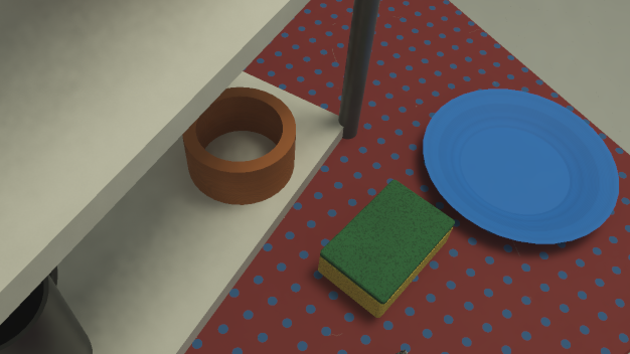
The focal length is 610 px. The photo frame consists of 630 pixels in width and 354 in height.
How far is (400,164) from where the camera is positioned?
607 millimetres

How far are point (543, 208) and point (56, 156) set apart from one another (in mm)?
450

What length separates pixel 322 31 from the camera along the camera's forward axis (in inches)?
28.33

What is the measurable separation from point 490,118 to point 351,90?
169 mm

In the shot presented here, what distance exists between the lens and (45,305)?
1.191ft

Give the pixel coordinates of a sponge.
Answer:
(384, 247)

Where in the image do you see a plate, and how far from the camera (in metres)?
(520, 166), 0.610 metres

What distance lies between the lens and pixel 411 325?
1.659 ft

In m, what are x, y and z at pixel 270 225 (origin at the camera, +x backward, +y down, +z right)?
(-0.536, 0.043, -0.039)

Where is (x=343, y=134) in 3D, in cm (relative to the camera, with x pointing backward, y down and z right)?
(-61.8, -4.3, 2.9)

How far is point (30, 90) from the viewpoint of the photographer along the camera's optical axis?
0.31 m

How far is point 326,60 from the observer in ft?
2.27

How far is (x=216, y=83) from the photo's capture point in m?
0.33

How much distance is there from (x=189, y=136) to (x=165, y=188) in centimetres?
5.8

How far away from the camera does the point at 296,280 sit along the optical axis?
52.5 centimetres
